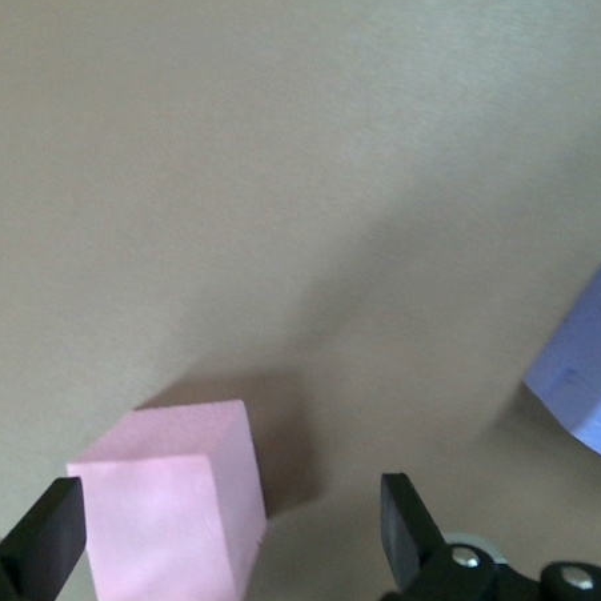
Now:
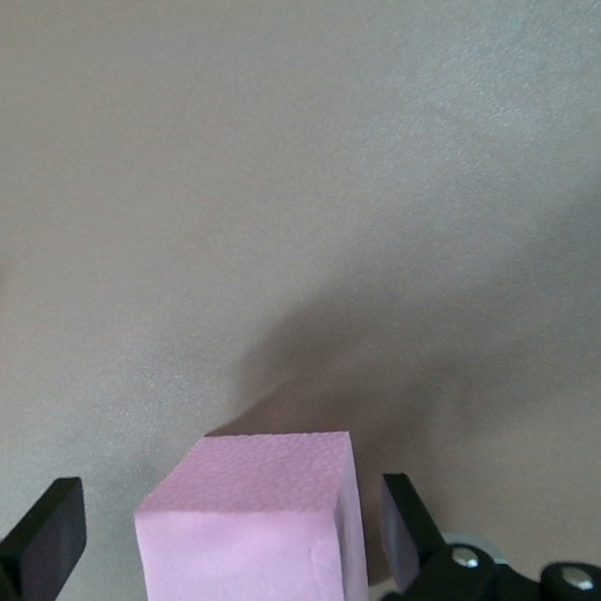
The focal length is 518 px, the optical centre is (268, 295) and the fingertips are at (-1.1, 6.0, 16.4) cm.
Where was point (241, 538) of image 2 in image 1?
[145, 479]
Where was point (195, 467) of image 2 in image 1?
[120, 432]
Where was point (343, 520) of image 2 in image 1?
[223, 461]
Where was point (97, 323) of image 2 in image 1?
[43, 323]
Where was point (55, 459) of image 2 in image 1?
[15, 437]
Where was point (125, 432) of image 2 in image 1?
[70, 411]
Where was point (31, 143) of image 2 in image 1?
out of view
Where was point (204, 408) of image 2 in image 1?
[130, 388]
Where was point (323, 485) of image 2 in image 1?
[207, 437]
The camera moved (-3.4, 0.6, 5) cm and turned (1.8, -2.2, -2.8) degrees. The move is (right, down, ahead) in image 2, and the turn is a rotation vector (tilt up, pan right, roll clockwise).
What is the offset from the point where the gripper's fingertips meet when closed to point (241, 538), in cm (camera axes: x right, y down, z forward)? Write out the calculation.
In image 1: (145, 479)
Lens distortion: small
Without the rotation = (145, 479) rotated by (-1.8, 2.2, 2.8) degrees = (155, 490)
Disparity in x = 155 - 241 = -86 px
Pixels from centre = 155 - 268 = -113 px
Depth = (focal length * move right - pixels from centre * move ahead) / disparity = (518 * (-3.4) - (-113) * 5) / (-86) = (-1761.2 - (-565)) / (-86) = -1196.2 / (-86) = 13.9 cm
Right of the camera = (x - centre x) * depth / focal length = (241 - 268) * 13.9 / 518 = -0.7 cm
Down from the camera = (y - centre y) * depth / focal length = (538 - 295) * 13.9 / 518 = 6.5 cm
From the fingertips = (right, down, depth) - fingertips = (-0.7, 6.5, 13.9) - (-1.1, 6.0, 16.4) = (0.4, 0.5, -2.5) cm
Between the fingers? yes
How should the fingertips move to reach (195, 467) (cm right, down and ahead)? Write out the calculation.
In image 1: (120, 432)
Lens distortion: small
Without the rotation = (120, 432) rotated by (-1.8, 2.2, 2.8) degrees = (133, 441)
Disparity in x = 133 - 195 = -62 px
Pixels from centre = 133 - 268 = -135 px
Depth = (focal length * move right - pixels from centre * move ahead) / disparity = (518 * (-3.4) - (-135) * 5) / (-62) = (-1761.2 - (-675)) / (-62) = -1086.2 / (-62) = 17.5 cm
Right of the camera = (x - centre x) * depth / focal length = (195 - 268) * 17.5 / 518 = -2.5 cm
Down from the camera = (y - centre y) * depth / focal length = (467 - 295) * 17.5 / 518 = 5.8 cm
From the fingertips = (right, down, depth) - fingertips = (-2.5, 5.8, 17.5) - (-1.1, 6.0, 16.4) = (-1.4, -0.2, 1.1) cm
Between the fingers? maybe
